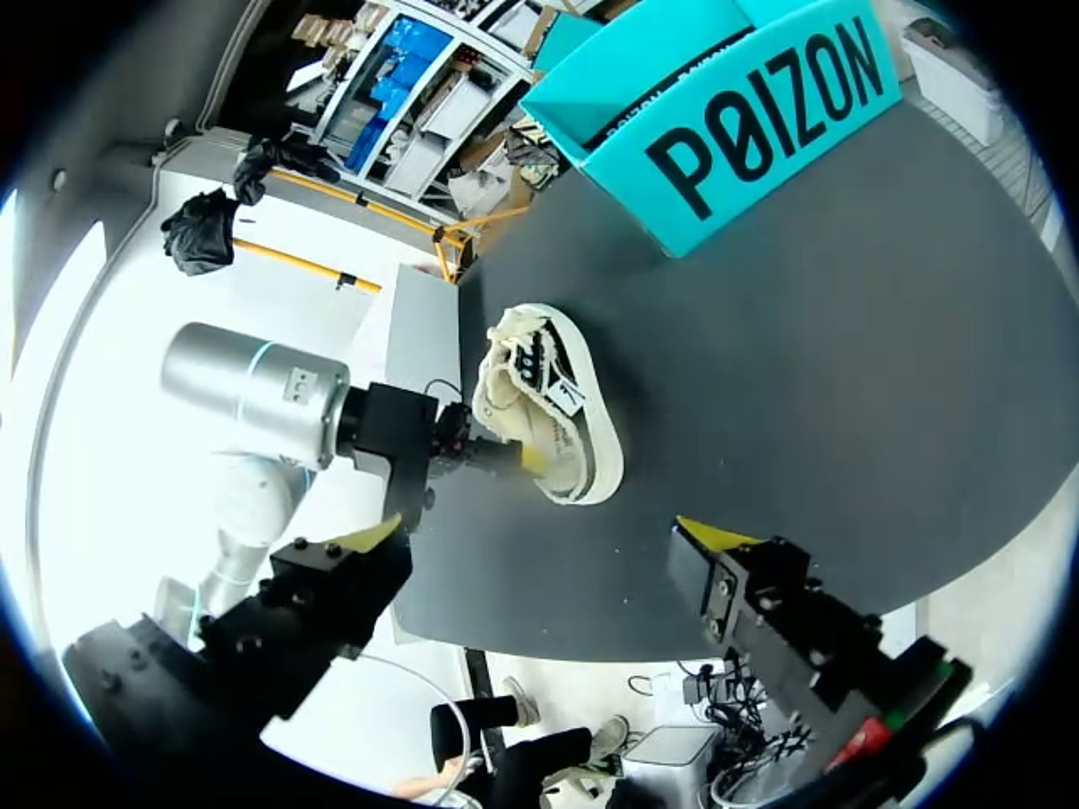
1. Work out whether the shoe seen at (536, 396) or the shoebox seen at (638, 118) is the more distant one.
shoe
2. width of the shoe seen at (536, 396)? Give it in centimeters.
11.5
